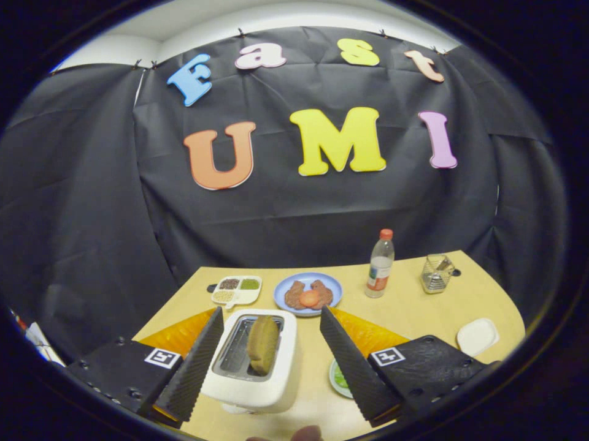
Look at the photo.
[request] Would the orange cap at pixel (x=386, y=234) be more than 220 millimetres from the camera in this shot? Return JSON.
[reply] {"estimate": true}
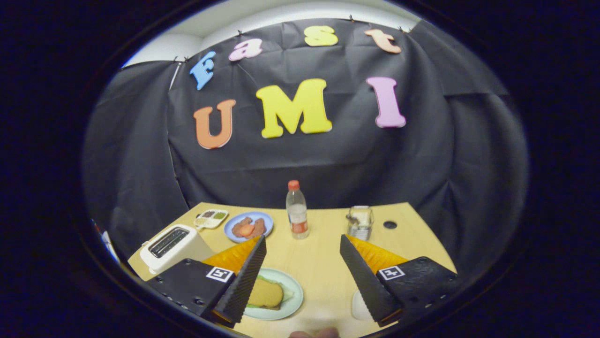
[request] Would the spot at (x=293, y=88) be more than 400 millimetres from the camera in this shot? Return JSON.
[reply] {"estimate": true}
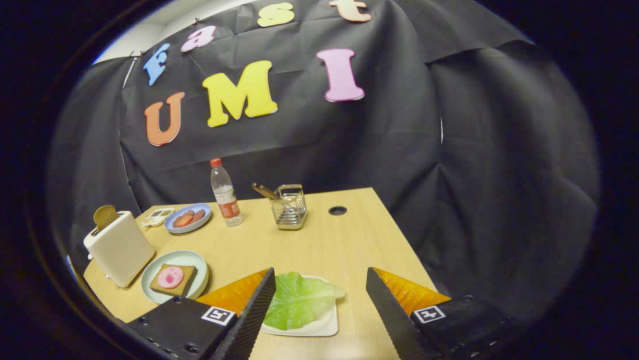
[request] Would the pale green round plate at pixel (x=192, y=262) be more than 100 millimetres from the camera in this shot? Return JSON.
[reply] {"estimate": true}
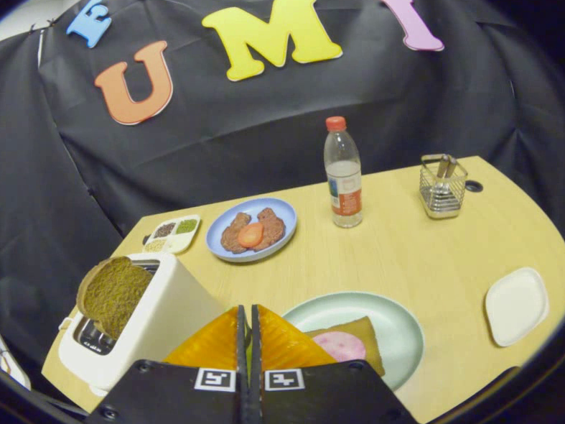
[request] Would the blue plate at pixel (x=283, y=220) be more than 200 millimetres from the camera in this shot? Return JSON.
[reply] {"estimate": true}
